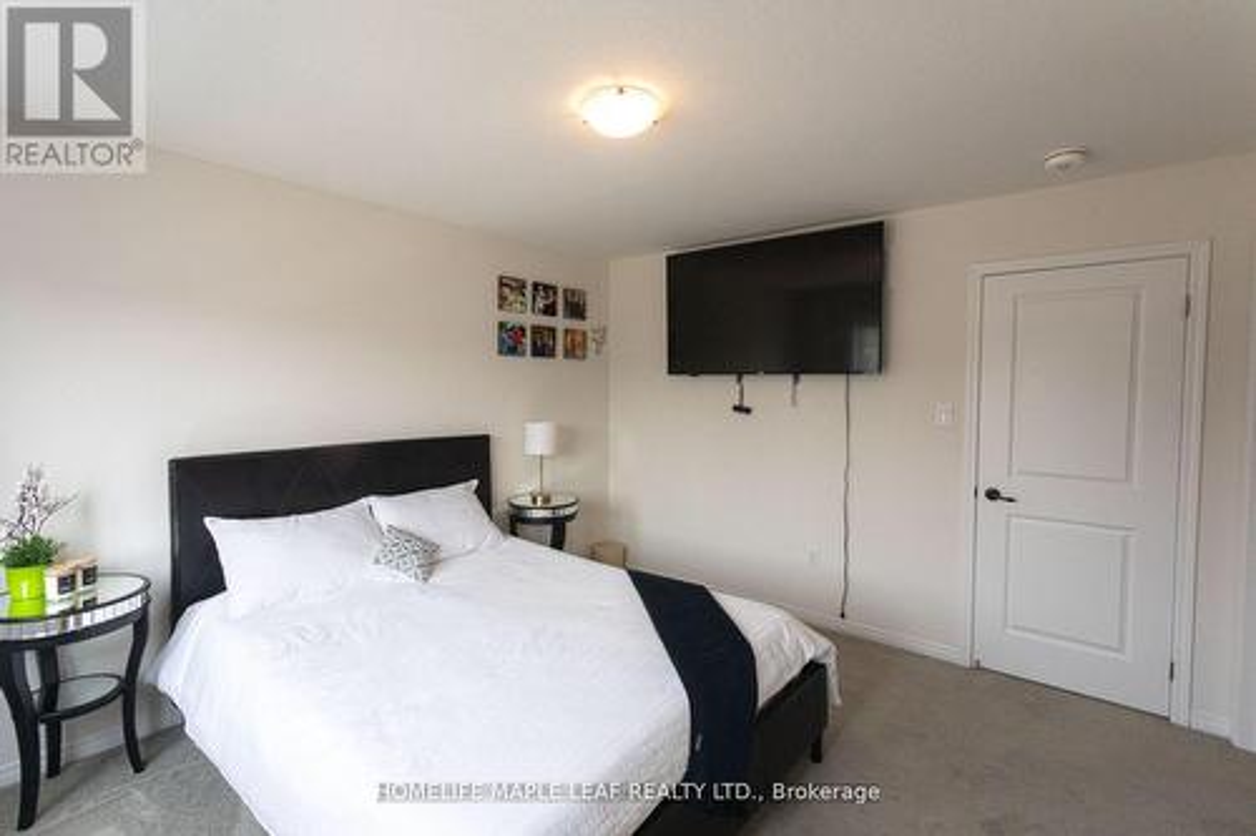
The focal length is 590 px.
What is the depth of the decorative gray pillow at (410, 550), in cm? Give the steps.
Edge pixels: (378, 545), (437, 564)
Real size ≈ 27.2 cm
Apparent size = √((437 - 378)² + (564 - 545)²) = 62 px
Depth = focal length × real size / apparent size = 590 × 27.2 / 62 = 258.8 cm
